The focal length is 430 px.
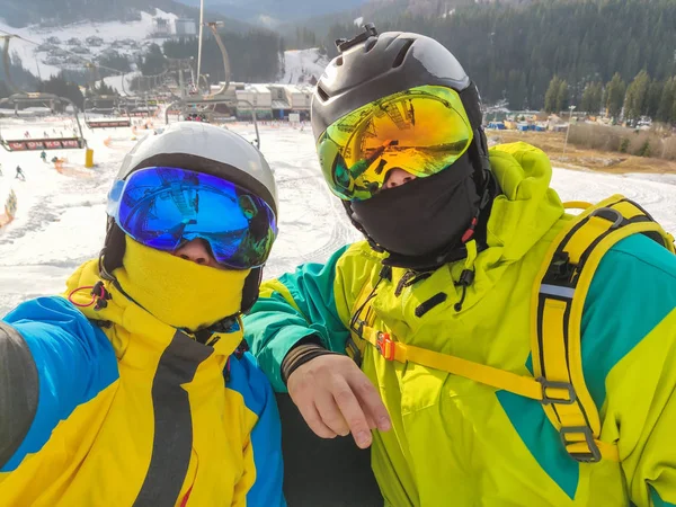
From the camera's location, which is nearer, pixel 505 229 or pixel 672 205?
pixel 505 229

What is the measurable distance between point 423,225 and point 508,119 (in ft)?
203

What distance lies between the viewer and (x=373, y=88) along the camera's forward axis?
1.55m

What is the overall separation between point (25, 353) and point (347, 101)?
1279 mm

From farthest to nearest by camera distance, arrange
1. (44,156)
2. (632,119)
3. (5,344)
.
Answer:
(632,119) > (44,156) > (5,344)

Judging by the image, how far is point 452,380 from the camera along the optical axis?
53.3 inches

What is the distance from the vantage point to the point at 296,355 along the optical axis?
154 cm

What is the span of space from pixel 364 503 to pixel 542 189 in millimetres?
1359

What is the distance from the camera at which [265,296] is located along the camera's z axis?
6.69 ft

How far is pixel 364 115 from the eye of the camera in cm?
157

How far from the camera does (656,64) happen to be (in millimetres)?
76312

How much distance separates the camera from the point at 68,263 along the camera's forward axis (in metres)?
8.33

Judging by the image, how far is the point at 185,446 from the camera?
141cm

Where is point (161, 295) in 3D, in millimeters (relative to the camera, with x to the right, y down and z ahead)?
(-630, 151, 1536)

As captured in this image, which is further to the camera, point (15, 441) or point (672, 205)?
point (672, 205)

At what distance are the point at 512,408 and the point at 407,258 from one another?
1.93 ft

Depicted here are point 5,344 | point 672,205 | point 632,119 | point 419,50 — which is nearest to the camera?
point 5,344

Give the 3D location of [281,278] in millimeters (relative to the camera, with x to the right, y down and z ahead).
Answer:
(-304, 135, 2295)

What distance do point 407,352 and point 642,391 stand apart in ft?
2.16

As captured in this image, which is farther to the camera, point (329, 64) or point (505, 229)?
point (329, 64)

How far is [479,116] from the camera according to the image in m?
1.70

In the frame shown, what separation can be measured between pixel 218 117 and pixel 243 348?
147ft

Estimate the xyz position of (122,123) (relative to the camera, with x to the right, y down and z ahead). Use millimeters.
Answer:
(-20209, -12189, 40250)
